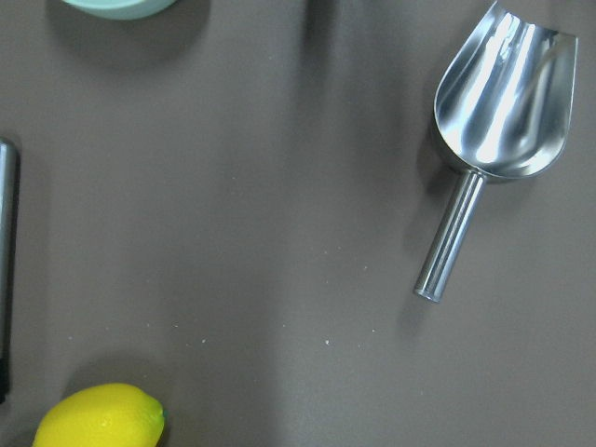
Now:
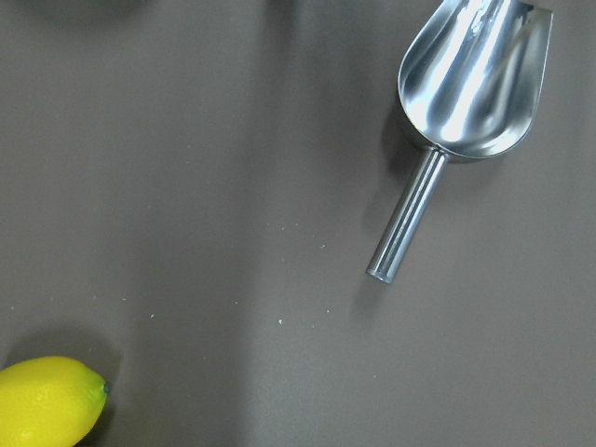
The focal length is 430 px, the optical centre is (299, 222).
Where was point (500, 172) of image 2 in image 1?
[534, 190]
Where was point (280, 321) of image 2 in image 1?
[327, 342]
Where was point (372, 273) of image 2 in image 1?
[420, 292]
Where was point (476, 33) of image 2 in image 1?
[505, 60]
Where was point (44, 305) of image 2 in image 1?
[101, 334]
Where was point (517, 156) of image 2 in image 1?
[550, 174]
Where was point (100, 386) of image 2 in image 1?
[159, 411]
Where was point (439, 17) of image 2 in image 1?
[469, 46]
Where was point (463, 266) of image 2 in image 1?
[503, 283]
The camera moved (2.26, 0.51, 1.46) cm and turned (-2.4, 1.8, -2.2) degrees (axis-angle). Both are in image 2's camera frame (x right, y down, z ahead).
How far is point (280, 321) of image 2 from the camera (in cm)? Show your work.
Match in image 1: (327, 342)
Lens distortion: small
Corrected for the turn = (327, 342) rotated by (2.4, -1.8, 2.2) degrees = (309, 323)
Disparity in x = 309 − 280 = 29 px
Pixels from centre = 309 − 299 = 10 px
Depth = (focal length × move right − pixels from centre × move ahead) ÷ disparity = (430 × 2.26 − 10 × 1.46) ÷ 29 = (971.8 − 14.6) ÷ 29 = 957.2 ÷ 29 = 33.0 cm
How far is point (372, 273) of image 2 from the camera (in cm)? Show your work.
Match in image 1: (420, 292)
Lens distortion: small
Corrected for the turn = (420, 292) rotated by (2.4, -1.8, 2.2) degrees = (402, 277)
Disparity in x = 402 − 372 = 30 px
Pixels from centre = 402 − 299 = 103 px
Depth = (focal length × move right − pixels from centre × move ahead) ÷ disparity = (430 × 2.26 − 103 × 1.46) ÷ 30 = (971.8 − 150.38) ÷ 30 = 821.42 ÷ 30 = 27.4 cm
